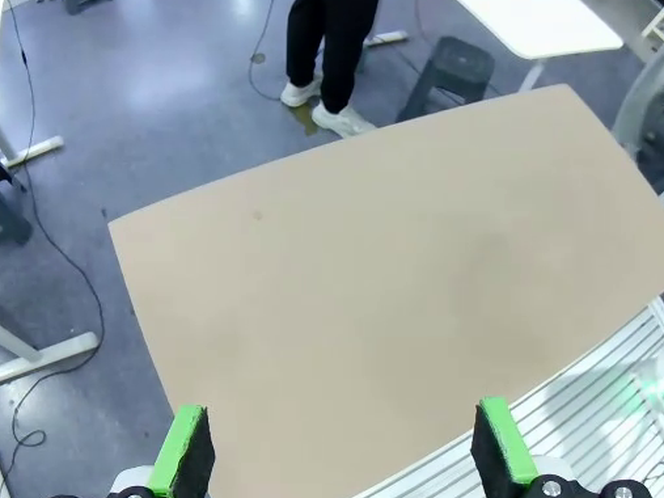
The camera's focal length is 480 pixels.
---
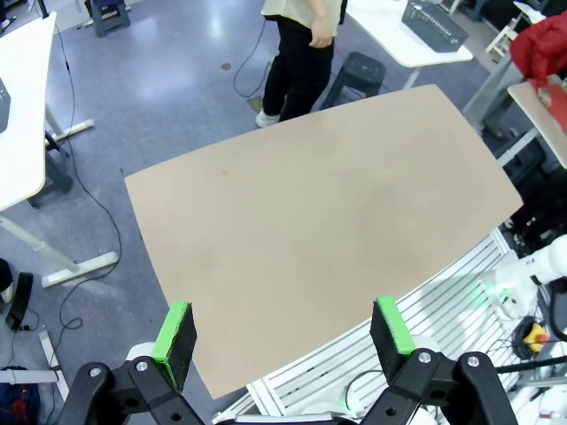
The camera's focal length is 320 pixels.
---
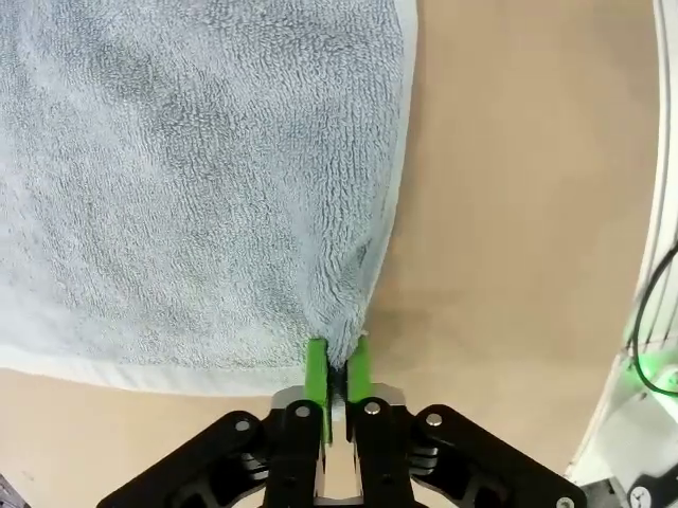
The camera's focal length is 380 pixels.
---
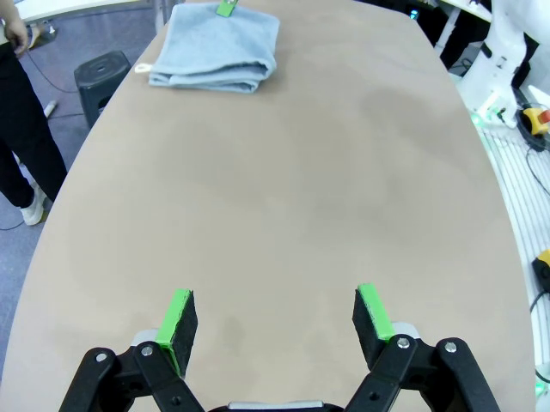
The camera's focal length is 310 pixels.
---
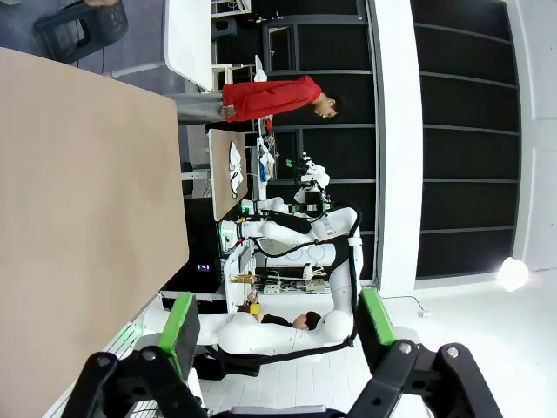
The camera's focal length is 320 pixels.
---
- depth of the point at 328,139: 437 cm
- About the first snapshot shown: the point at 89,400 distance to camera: 146 cm
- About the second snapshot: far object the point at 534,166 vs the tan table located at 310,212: the point at 534,166
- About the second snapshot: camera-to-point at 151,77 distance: 211 cm
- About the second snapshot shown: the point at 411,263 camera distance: 80 cm
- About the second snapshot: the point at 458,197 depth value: 91 cm
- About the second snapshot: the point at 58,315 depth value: 138 cm
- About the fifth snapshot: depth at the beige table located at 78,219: 54 cm
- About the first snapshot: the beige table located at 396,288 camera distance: 81 cm
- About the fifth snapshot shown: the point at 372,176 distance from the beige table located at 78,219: 431 cm
